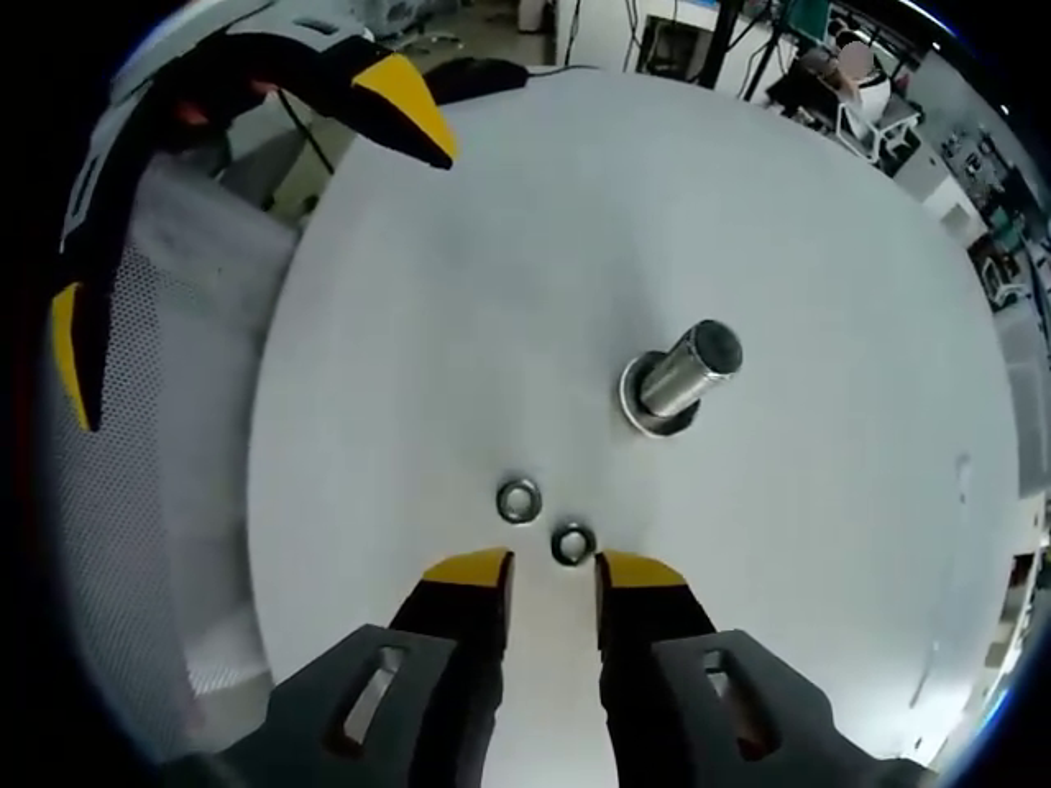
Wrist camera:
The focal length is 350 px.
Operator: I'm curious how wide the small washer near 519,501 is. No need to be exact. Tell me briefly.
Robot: 19 mm, roughly.
